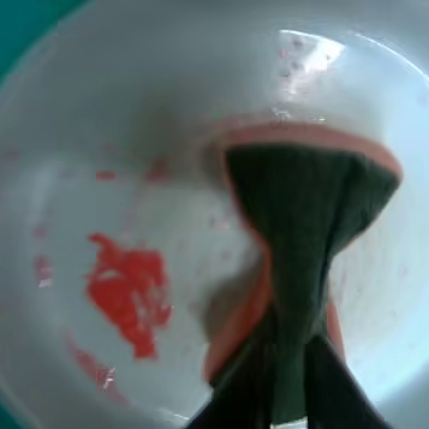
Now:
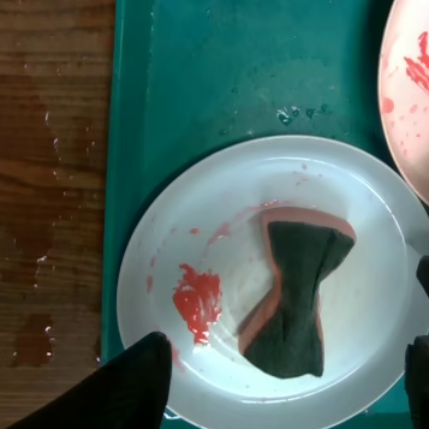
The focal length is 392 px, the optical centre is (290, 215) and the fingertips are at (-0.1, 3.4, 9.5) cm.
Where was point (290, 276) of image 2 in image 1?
[277, 250]
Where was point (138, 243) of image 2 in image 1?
out of view
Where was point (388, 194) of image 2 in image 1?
out of view
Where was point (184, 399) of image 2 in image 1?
out of view
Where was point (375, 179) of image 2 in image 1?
out of view
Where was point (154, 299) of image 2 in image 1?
[55, 294]
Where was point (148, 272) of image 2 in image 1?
[34, 249]
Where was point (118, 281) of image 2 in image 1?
out of view
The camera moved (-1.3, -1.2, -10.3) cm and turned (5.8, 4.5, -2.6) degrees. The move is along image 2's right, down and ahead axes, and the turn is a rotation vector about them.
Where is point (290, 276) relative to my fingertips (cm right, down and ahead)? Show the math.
In image 1: (277, 250)
Lens distortion: small
Corrected for the turn = (277, 250) rotated by (-5.8, -4.5, 2.6) degrees = (243, 289)
Disparity in x = 243 - 290 = -47 px
Pixels from centre = 243 - 290 = -47 px
Depth = (focal length · move right - pixels from centre · move ahead) / disparity = (392 · (-1.3) - (-47) · (-10.3)) / (-47) = (-509.6 - 484.1) / (-47) = -993.7 / (-47) = 21.1 cm
Right of the camera = (x - centre x) · depth / focal length = (290 - 290) · 21.1 / 392 = 0.0 cm
Down from the camera = (y - centre y) · depth / focal length = (276 - 215) · 21.1 / 392 = 3.3 cm
From the fingertips = (right, down, depth) - fingertips = (0.0, 3.3, 21.1) - (-0.1, 3.4, 9.5) = (0.1, -0.1, 11.6) cm
Between the fingers? no
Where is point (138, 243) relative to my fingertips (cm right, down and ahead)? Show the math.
In image 1: out of view, so can't triangulate
Depth by eye ≈ 20.5 cm
Right of the camera = (x - centre x) · depth / focal length = (138 - 290) · 20.5 / 392 = -7.9 cm
Down from the camera = (y - centre y) · depth / focal length = (243 - 215) · 20.5 / 392 = 1.5 cm
From the fingertips = (right, down, depth) - fingertips = (-7.9, 1.5, 20.5) - (-0.1, 3.4, 9.5) = (-7.8, -1.9, 11.0) cm
Between the fingers? no
